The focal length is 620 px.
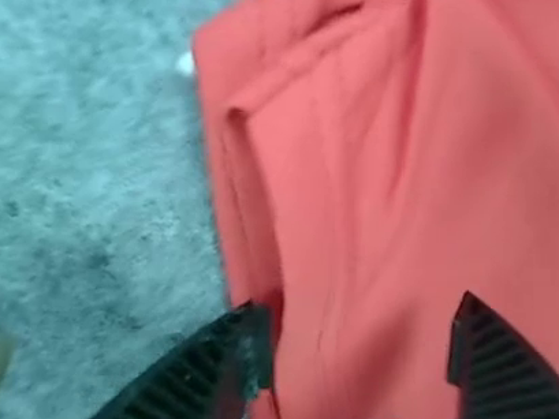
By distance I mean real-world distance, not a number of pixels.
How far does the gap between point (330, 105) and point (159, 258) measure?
0.047 m

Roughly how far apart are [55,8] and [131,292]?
57 millimetres

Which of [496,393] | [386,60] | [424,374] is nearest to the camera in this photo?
[496,393]

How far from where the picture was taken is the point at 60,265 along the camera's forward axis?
0.416 feet

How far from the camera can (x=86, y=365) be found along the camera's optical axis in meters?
0.138

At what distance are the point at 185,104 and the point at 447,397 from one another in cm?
9.2

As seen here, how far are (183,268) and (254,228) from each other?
1.8cm

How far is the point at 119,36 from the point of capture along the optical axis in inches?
4.30

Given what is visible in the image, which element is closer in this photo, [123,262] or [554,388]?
[554,388]

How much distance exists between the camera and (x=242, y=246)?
0.420 ft

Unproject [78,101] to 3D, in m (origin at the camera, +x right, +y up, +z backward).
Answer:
(-0.036, 0.019, -0.114)

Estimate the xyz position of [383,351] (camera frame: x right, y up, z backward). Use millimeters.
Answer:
(24, -33, -141)

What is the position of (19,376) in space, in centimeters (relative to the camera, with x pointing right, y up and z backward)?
(-5.6, -3.6, -13.6)

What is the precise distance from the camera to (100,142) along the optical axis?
0.117 meters

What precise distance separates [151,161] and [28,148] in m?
0.022

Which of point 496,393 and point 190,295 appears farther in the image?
point 190,295

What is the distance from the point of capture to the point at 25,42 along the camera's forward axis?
10.7 cm

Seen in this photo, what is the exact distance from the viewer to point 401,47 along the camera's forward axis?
11.8cm

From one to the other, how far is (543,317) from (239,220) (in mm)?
77

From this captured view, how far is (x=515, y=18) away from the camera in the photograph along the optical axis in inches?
4.79

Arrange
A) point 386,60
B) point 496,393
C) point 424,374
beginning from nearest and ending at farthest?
point 496,393 → point 386,60 → point 424,374

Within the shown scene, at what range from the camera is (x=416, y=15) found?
0.117m
